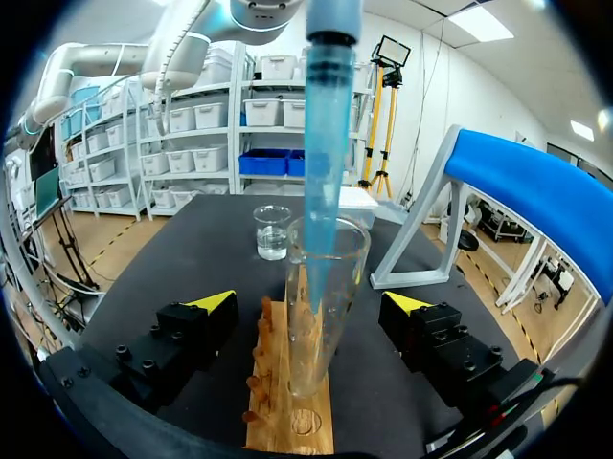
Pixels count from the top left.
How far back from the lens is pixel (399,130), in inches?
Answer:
80.7 inches
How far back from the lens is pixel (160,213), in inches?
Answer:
73.0 inches
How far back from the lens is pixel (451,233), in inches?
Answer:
11.0 inches
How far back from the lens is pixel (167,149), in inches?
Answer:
76.1 inches
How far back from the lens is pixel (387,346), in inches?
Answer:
8.3 inches
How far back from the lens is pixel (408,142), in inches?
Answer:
83.5 inches
